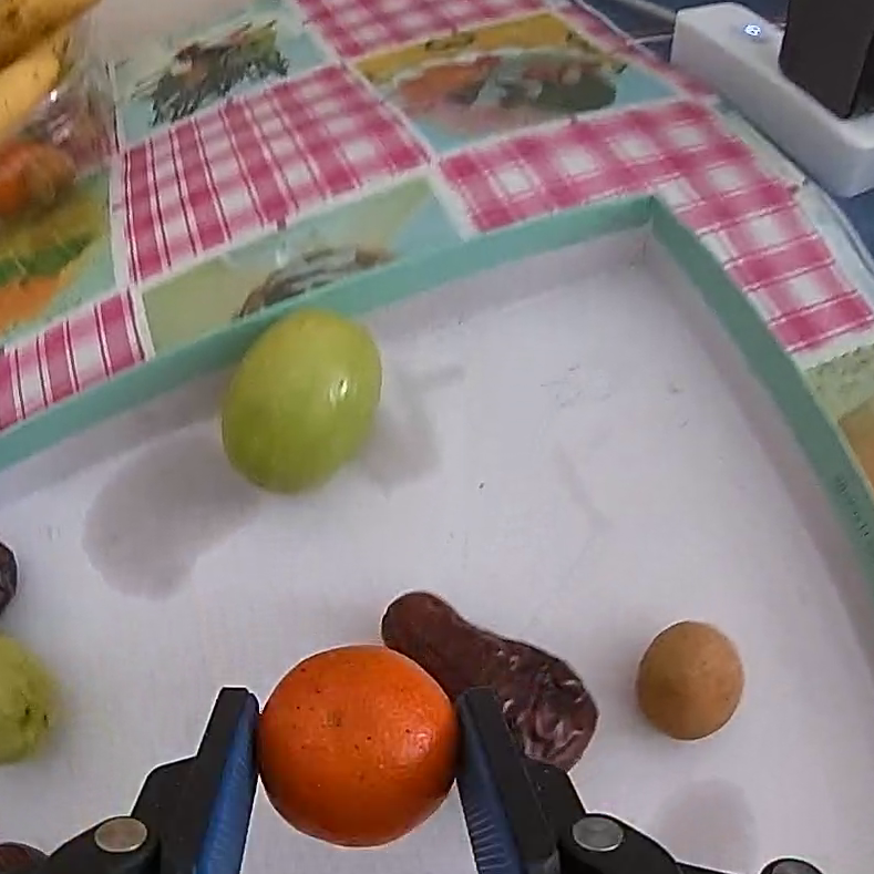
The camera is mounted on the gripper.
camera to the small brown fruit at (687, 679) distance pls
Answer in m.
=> 0.134
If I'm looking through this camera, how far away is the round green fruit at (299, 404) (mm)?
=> 168
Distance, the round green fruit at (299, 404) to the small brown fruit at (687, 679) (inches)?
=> 4.5
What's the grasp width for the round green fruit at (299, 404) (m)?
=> 0.039
